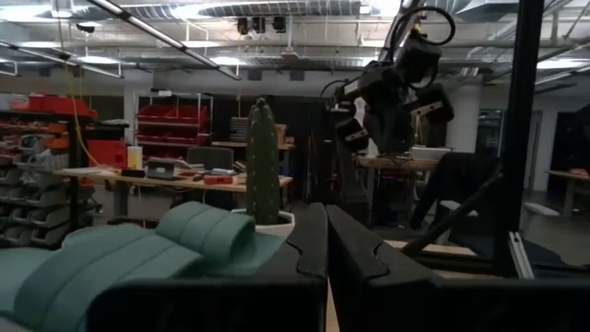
[request] the spot at (56, 243) further from lens than the spot at (470, 206)
[reply] yep
[request] Distance of the spot at (45, 96) from the lens, in centimetres?
[reply] 267
[request] Of the spot at (132, 116) and the spot at (518, 203), is the latter farther from the camera?
[reply] nope
[request] please estimate depth for the spot at (509, 146)
Measure in centimetres.
[reply] 67
[request] Find the depth of the spot at (236, 75). Measure in centimetres.
[reply] 519
